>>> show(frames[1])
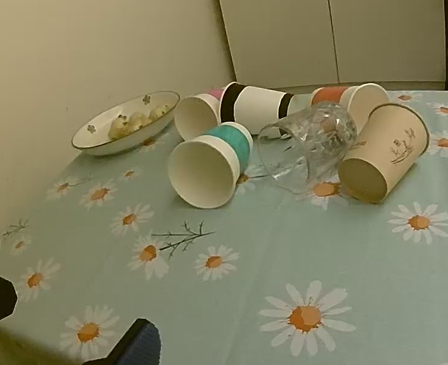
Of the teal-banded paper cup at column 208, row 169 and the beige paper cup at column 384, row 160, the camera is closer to the beige paper cup.
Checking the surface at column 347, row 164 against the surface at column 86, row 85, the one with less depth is the surface at column 347, row 164.
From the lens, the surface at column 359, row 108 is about 38.0 centimeters away.
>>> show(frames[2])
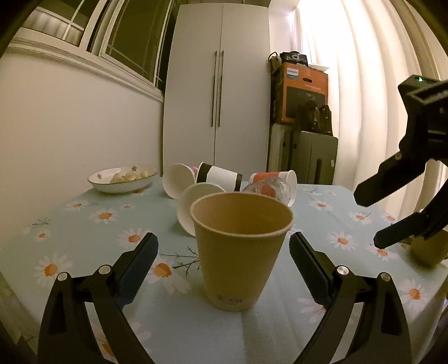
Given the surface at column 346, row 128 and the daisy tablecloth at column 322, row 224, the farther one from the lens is the surface at column 346, row 128.
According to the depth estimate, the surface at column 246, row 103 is 143.1 centimeters from the camera.
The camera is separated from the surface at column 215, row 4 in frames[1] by 165.0 centimeters.
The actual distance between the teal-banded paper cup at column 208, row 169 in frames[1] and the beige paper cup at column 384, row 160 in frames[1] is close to 16.9 centimeters.
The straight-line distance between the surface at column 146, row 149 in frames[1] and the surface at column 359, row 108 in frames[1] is 32.6 centimeters.
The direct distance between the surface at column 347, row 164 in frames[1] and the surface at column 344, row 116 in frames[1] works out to 7.4 centimeters.
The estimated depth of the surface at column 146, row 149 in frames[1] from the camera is 57.0 centimeters.
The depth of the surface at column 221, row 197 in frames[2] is 14.1 centimeters.
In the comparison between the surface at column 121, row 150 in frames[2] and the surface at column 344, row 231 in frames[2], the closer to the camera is the surface at column 344, row 231 in frames[2].
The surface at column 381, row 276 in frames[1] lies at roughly 25.1 centimeters from the camera.
